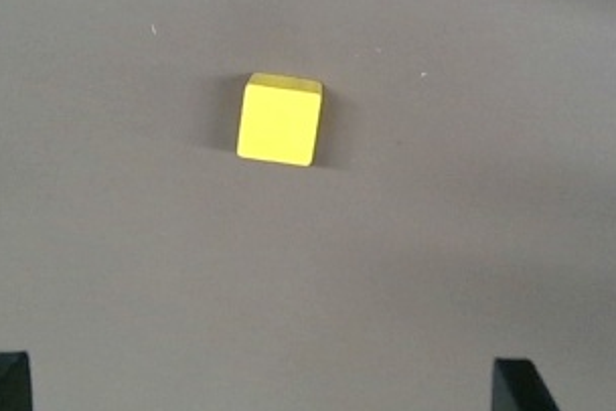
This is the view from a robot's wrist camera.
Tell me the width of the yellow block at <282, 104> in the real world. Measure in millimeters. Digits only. 50
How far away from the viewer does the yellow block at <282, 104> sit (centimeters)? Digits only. 50.9
